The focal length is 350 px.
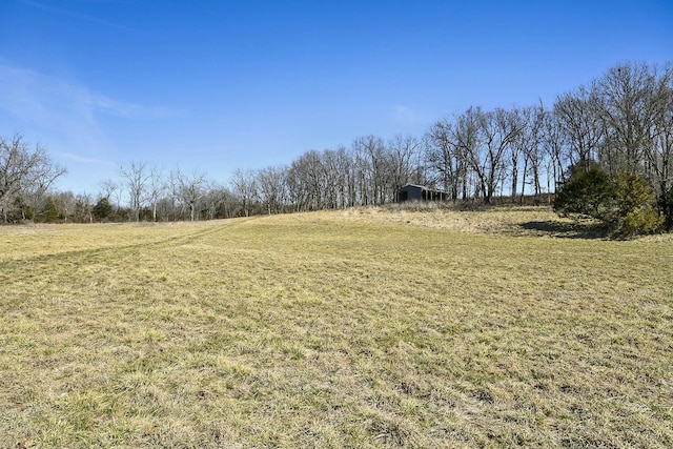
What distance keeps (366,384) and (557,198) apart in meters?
26.7

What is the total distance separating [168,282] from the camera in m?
8.15

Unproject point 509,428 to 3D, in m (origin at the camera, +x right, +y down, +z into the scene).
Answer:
(1.55, 1.83, 3.16)

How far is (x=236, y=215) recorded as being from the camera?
2830 inches

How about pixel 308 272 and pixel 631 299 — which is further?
pixel 308 272

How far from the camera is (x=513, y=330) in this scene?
562cm

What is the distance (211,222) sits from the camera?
3603 cm

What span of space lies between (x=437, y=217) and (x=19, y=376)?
101ft

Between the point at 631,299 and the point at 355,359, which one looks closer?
the point at 355,359

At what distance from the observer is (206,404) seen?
3.45 m

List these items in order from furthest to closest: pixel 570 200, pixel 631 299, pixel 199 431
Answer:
pixel 570 200
pixel 631 299
pixel 199 431

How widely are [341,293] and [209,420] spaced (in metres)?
4.76

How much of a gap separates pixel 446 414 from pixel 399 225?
2452 cm

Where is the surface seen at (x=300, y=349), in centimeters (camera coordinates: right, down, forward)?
(-50, 174, 488)

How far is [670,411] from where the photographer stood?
3.36m

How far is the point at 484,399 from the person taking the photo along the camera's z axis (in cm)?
366

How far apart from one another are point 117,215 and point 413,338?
69002 mm

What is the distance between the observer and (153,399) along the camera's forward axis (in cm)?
351

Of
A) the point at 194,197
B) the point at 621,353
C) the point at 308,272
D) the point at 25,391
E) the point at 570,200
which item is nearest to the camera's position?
the point at 25,391

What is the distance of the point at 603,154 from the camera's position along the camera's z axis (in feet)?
130

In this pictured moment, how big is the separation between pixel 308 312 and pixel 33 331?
4.18 metres

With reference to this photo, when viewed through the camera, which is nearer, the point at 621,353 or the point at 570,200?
the point at 621,353

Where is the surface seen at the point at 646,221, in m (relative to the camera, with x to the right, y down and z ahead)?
(16.85, -0.17, 19.12)
